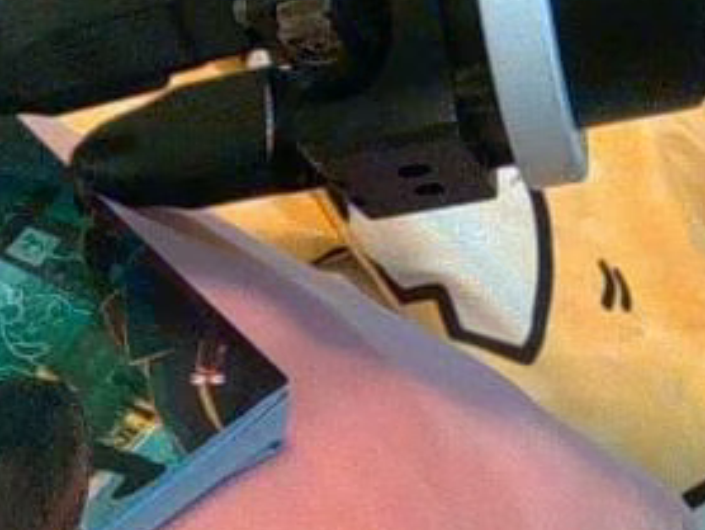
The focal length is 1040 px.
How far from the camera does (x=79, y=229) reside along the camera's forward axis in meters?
0.197

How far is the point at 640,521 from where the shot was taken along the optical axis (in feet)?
0.803

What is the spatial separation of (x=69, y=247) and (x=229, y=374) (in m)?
0.042

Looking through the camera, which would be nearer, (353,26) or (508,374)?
(353,26)

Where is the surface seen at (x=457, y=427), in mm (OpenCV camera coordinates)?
(22, 35, 218)

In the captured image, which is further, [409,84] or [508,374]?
[508,374]

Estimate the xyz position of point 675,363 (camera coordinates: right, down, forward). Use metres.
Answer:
(0.111, 0.035, 0.357)

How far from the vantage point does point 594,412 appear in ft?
1.105

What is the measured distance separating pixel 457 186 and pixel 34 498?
11.5 centimetres

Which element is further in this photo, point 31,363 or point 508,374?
point 508,374

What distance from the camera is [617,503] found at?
241 millimetres

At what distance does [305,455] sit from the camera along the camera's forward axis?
18.7cm

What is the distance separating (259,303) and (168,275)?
0.028 meters

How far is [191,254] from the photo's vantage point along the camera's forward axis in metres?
0.215

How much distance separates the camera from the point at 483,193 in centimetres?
19.1

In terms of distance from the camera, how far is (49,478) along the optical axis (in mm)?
90

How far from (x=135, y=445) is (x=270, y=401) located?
0.97 inches

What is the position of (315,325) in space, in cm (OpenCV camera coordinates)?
(-0.8, 1.3, 21.6)

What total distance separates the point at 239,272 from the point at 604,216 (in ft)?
0.661

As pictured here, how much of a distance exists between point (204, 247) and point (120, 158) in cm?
2.9

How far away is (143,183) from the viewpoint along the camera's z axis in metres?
0.202
